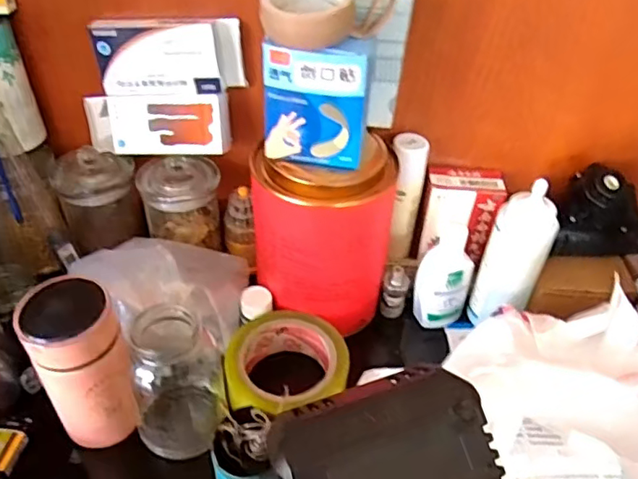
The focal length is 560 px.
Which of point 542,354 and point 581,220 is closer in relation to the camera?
point 542,354

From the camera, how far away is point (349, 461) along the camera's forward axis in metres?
0.228

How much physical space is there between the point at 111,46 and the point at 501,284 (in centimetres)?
41.2

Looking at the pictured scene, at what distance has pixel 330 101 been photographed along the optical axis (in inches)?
16.16

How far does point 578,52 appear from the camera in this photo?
485 millimetres

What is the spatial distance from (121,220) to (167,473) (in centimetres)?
25.2

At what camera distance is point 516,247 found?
50.1 centimetres

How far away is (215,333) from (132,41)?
10.51 inches

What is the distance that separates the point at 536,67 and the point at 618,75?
74 mm

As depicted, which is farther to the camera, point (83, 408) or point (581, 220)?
point (581, 220)

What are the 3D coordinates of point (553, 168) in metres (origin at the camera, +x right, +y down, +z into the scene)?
(0.236, -0.071, 0.564)

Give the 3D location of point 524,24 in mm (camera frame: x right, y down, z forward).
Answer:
(173, -181, 472)

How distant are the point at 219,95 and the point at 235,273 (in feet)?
0.568

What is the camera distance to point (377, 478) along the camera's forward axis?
0.228 m

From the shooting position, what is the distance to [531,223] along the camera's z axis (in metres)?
0.488

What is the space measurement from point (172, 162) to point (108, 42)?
4.59 inches

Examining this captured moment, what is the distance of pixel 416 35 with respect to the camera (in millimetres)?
485

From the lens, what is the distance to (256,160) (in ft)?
1.548

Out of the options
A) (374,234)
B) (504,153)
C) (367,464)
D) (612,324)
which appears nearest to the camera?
(367,464)

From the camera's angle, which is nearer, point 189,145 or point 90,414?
point 90,414

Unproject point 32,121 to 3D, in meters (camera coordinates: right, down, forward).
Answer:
(-0.265, -0.109, 0.518)

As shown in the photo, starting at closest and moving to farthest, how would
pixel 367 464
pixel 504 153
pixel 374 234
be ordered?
pixel 367 464
pixel 374 234
pixel 504 153

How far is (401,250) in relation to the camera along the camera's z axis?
57.9cm
